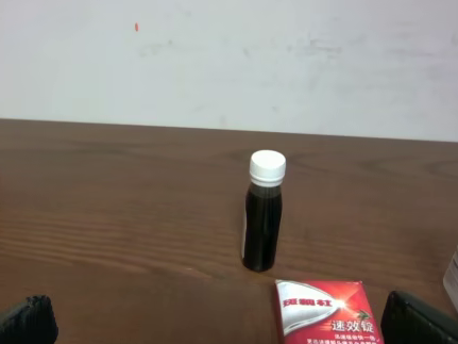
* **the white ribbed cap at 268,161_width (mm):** 29
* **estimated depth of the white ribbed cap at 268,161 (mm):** 288
